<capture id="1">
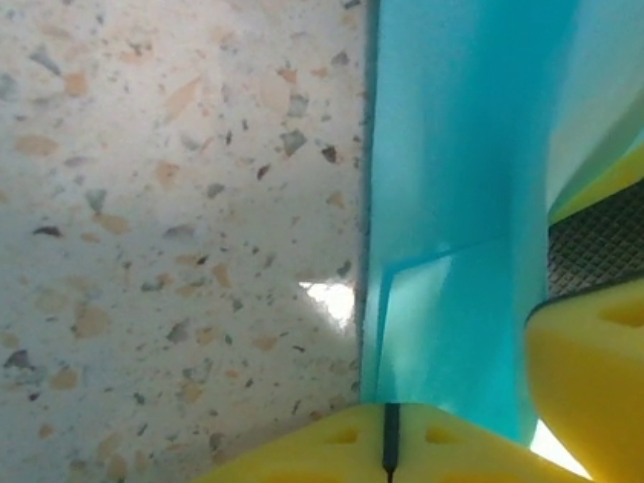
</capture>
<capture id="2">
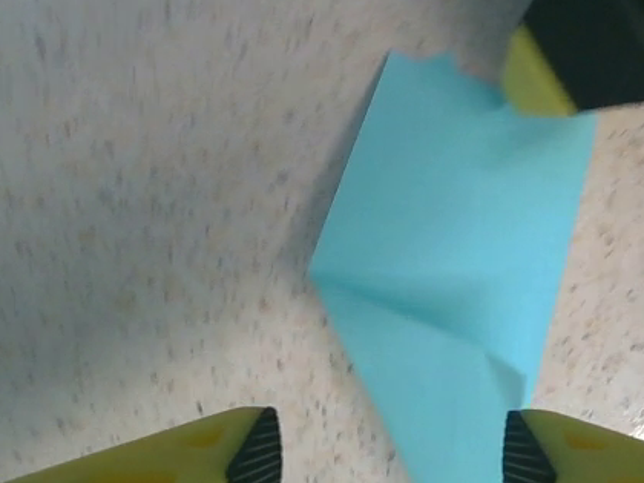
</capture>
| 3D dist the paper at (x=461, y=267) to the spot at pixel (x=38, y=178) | 18 cm |
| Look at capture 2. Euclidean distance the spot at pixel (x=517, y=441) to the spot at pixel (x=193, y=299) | 18 cm |
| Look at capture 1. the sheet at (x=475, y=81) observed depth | 8 cm |
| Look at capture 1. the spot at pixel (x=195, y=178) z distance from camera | 7 cm |
